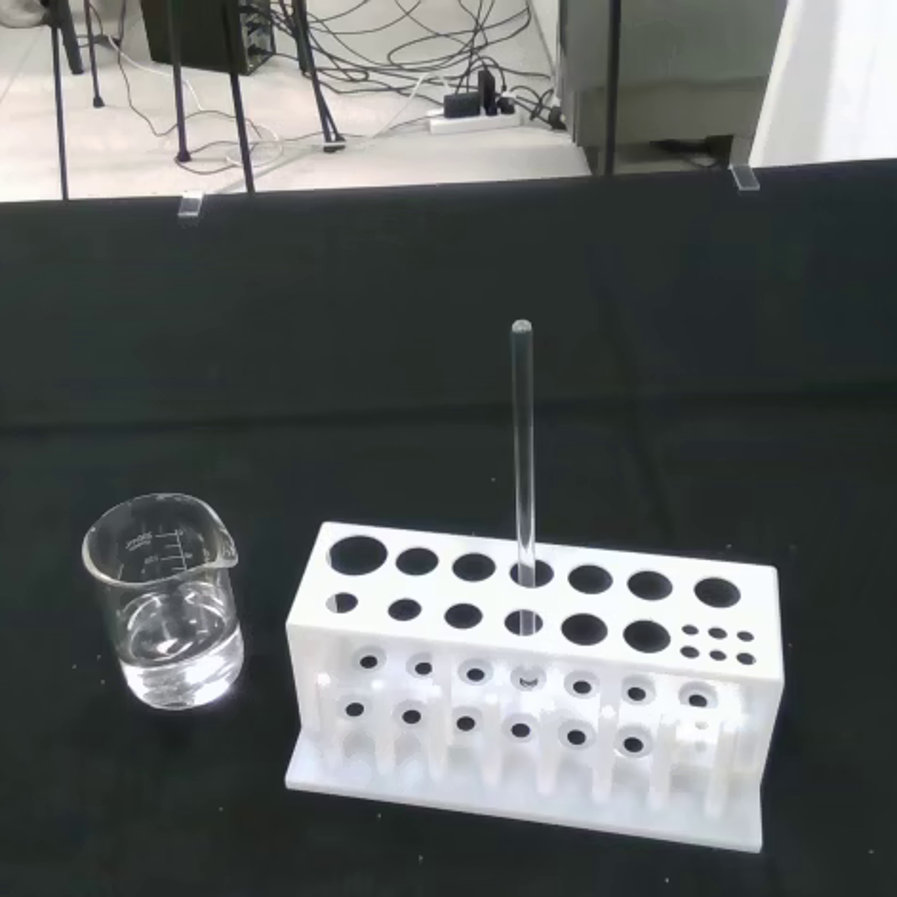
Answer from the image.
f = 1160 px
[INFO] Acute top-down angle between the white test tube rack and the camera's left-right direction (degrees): 10
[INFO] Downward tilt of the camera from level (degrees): 40
